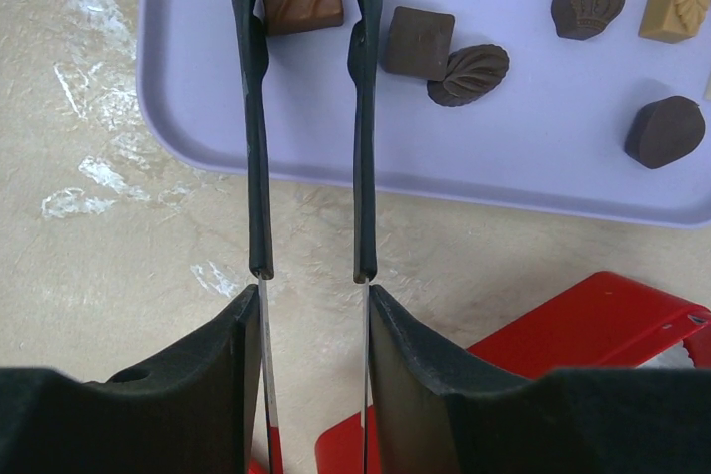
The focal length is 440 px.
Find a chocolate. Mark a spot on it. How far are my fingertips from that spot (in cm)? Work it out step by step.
Where the fingertips would meet: at (314, 292), depth: about 15.0 cm
Chocolate: at (669, 125), depth: about 20.3 cm
Forward = object depth - fingertip depth = 20.3 - 15.0 = 5.3 cm
Right of the fingertips: about 16.7 cm
Down from the fingertips: about -7.3 cm
Straight-line distance = sqrt(forward^2 + right^2 + down^2) = sqrt(5.3^2 + 16.7^2 + (-7.3)^2) = 19.0 cm
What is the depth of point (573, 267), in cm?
23.8
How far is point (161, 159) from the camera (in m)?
0.20
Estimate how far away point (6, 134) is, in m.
0.19
